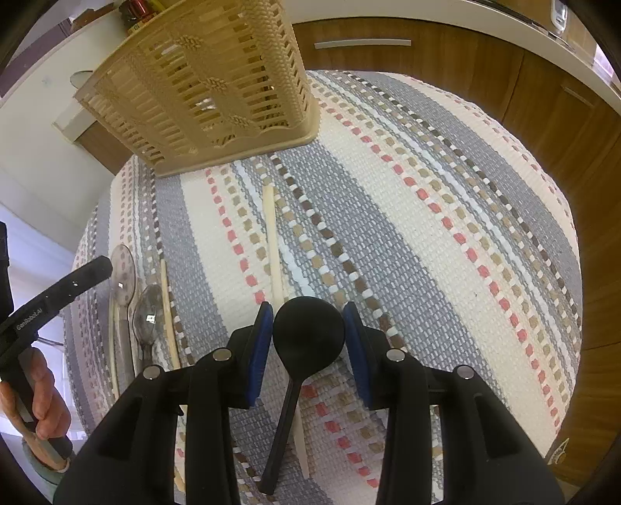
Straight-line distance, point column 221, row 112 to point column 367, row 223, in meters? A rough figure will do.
Around 0.13 meters.
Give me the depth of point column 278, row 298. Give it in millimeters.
Around 142 millimeters.
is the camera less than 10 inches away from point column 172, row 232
Yes.
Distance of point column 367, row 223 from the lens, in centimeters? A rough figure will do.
Around 15 centimeters.
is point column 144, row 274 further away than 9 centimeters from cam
Yes.
